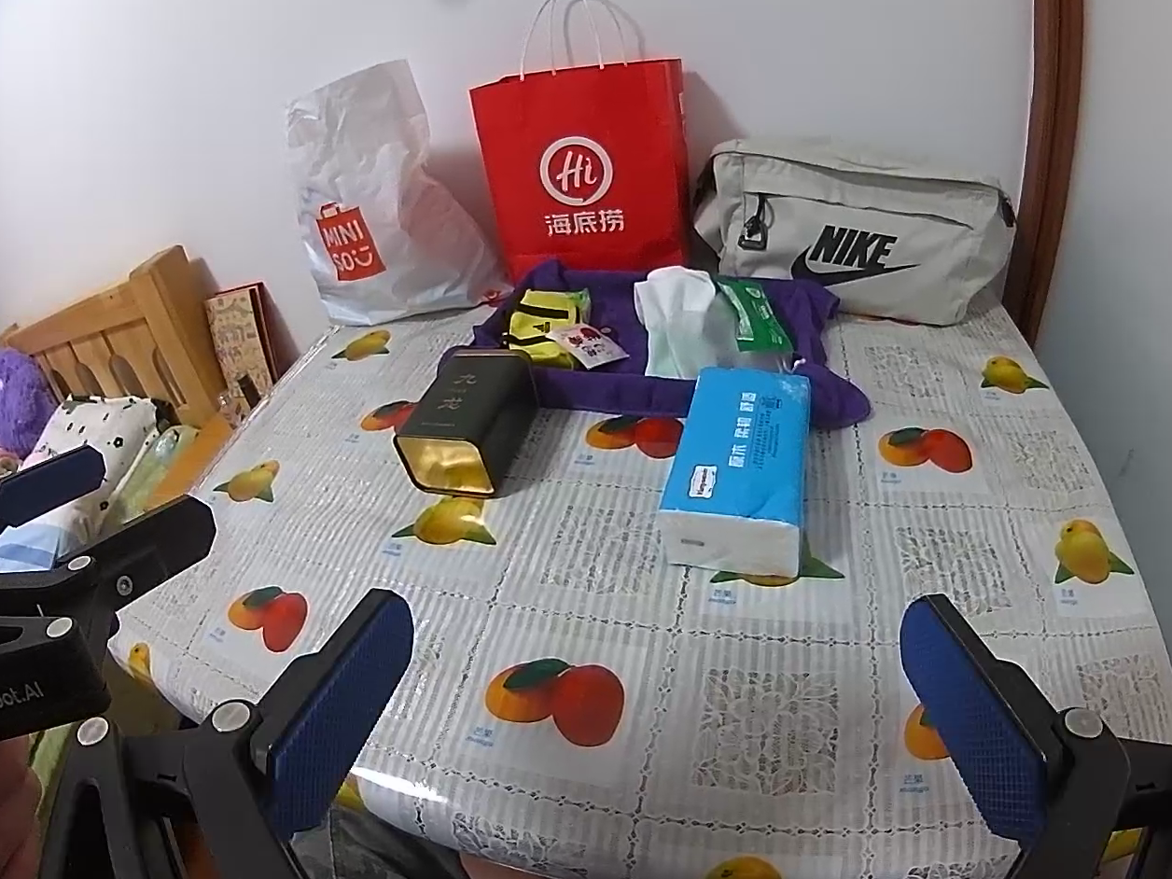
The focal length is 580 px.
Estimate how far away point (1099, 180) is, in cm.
50.7
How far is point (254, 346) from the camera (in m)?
0.881
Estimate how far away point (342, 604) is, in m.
0.366
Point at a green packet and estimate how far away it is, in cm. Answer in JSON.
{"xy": [754, 314], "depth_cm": 52.9}
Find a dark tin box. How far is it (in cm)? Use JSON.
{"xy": [465, 431], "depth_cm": 41.0}
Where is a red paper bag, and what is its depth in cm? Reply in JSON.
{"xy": [586, 170], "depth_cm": 60.7}
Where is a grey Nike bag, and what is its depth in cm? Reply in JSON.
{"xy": [861, 235], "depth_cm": 56.8}
